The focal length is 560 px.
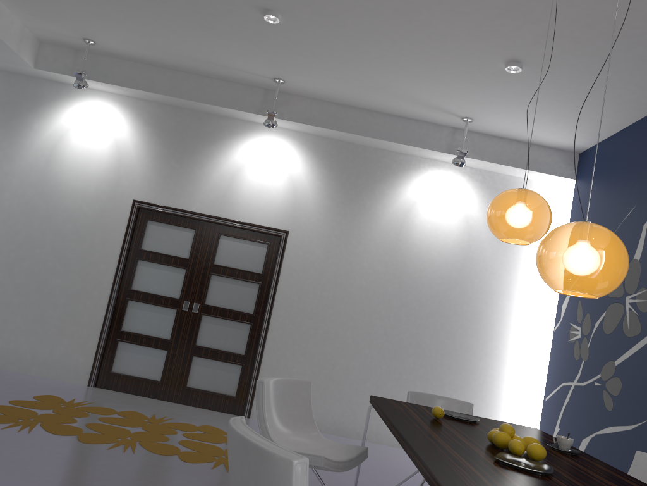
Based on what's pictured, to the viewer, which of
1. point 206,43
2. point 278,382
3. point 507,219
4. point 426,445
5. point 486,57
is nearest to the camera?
point 426,445

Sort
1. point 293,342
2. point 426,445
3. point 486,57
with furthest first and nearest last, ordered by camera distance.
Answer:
point 293,342 → point 486,57 → point 426,445

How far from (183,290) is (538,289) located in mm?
3941

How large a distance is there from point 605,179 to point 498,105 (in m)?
1.28

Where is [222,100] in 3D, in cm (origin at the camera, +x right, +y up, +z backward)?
(-109, 154, -608)

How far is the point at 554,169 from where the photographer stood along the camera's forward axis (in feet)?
20.1

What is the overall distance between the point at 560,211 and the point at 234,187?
146 inches

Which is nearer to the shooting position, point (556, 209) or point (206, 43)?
point (206, 43)

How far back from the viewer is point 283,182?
6303 millimetres

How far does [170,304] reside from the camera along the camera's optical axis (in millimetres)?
6121

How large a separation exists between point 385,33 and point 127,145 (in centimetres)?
331

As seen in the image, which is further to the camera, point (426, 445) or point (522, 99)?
point (522, 99)

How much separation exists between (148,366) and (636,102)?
5.36 m

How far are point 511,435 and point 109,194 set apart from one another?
16.5 ft

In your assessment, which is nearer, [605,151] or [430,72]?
[430,72]

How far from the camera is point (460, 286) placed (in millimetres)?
6236

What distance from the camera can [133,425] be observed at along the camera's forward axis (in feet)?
15.6

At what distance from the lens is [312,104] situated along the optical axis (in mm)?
6111

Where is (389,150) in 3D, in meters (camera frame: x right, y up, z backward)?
(0.75, 1.05, -6.39)

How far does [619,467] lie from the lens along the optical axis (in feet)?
14.2

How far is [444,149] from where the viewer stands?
20.0 ft

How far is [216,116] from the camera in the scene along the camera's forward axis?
637 centimetres

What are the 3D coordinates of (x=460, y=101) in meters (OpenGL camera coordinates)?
(1.33, 1.37, -5.43)
